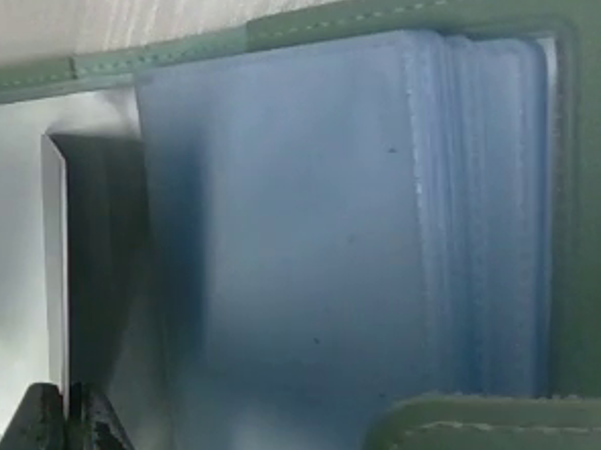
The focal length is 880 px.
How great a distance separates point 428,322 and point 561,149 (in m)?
0.03

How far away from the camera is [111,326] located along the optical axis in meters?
0.16

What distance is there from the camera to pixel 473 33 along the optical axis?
139mm

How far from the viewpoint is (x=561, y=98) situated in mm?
134

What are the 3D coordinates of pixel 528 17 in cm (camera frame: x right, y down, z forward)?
(3.0, -2.8, 13.5)

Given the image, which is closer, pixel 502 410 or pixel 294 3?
pixel 502 410

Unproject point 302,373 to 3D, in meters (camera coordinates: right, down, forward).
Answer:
(0.000, 0.025, 0.153)

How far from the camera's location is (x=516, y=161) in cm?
13.7

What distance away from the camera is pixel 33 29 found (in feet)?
0.55

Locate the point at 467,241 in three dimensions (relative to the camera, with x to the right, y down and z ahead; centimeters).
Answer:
(2.4, 0.3, 14.1)

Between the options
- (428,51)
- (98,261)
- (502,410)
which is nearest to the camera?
(502,410)

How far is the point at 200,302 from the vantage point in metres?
0.16

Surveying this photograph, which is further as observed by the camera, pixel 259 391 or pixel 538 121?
pixel 259 391

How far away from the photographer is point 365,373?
14.8cm

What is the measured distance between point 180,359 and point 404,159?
0.06m

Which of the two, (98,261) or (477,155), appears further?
(98,261)

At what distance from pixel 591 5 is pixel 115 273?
0.09 metres

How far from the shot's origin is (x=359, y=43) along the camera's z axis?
5.57 inches

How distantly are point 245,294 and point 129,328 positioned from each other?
25mm

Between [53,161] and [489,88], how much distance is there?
0.252 ft

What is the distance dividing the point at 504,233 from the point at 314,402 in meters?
0.04

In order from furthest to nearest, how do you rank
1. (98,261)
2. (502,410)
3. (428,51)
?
(98,261) > (428,51) > (502,410)

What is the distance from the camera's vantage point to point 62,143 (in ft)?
0.54
